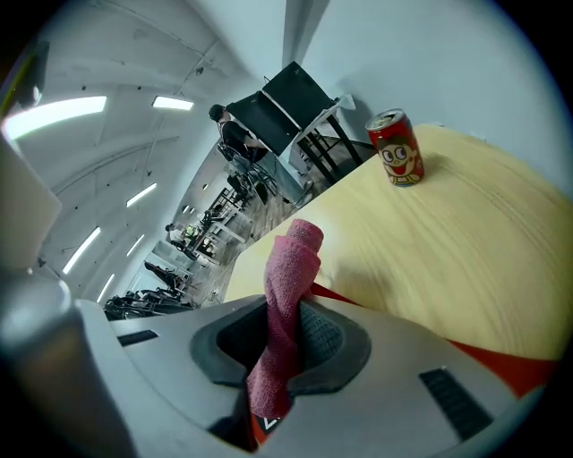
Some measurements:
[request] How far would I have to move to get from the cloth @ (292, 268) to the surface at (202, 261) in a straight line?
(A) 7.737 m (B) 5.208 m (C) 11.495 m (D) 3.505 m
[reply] B
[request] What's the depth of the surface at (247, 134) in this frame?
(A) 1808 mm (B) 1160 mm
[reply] B
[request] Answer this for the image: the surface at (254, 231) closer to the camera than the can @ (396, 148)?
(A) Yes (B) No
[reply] B
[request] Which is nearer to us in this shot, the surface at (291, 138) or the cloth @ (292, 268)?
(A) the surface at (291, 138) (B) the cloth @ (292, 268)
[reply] B
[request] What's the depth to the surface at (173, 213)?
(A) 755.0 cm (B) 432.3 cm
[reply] B
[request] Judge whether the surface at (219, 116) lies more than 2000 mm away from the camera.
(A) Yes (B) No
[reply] B
